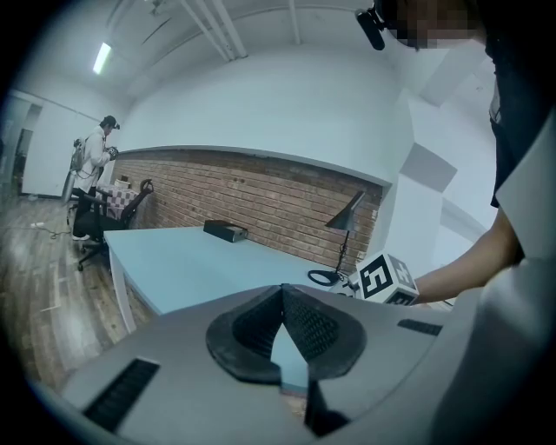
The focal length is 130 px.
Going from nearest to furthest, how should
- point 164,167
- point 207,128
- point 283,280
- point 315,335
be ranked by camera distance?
1. point 315,335
2. point 283,280
3. point 207,128
4. point 164,167

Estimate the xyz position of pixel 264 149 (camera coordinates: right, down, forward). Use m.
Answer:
(-0.102, -0.504, 0.869)

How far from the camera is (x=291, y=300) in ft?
0.30

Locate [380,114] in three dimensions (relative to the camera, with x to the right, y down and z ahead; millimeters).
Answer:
(775, -799, 677)

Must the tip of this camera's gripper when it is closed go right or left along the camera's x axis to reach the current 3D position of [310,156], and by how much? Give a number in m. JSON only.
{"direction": "right", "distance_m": 0.200}

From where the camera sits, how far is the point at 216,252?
2.011 ft

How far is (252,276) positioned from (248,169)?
85.9 cm

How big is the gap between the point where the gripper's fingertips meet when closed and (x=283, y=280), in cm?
48.3

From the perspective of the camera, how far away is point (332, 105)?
760mm

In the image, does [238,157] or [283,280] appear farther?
[238,157]

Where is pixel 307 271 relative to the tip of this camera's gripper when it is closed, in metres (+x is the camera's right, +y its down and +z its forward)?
(0.152, 0.244, 0.596)

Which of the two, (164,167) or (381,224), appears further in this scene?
(164,167)

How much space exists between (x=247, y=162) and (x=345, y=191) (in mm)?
813

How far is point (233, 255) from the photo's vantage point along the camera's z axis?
0.65 metres

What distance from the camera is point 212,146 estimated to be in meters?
0.99

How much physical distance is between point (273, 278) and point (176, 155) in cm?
173.9

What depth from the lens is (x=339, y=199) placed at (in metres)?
0.89

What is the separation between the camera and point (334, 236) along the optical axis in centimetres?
88.8

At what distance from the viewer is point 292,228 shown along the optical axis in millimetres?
952

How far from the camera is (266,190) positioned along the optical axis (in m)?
1.00

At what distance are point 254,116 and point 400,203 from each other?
1.21m

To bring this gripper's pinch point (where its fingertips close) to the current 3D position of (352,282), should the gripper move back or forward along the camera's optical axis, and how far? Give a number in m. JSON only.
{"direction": "forward", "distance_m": 0.084}

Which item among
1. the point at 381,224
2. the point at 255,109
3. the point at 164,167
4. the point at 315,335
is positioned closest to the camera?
the point at 315,335

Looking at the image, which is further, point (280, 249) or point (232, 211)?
point (232, 211)

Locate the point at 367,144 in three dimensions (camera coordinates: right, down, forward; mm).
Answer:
(602, -506, 715)

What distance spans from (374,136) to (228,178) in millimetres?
1196

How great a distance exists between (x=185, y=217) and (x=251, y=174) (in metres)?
0.83
